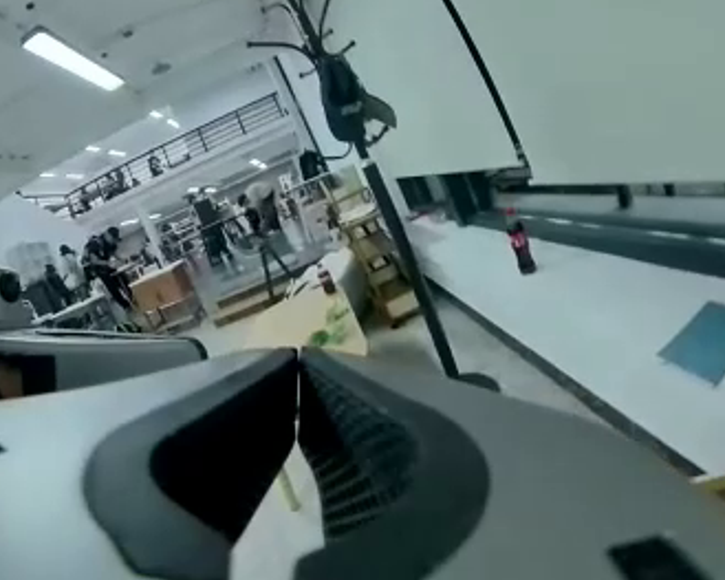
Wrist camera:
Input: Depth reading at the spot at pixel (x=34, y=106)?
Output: 1.98 meters
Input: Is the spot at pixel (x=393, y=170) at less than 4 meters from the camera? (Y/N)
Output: Y
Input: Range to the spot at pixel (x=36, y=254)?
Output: 3.51 meters
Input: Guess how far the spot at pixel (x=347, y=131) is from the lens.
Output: 0.95 meters
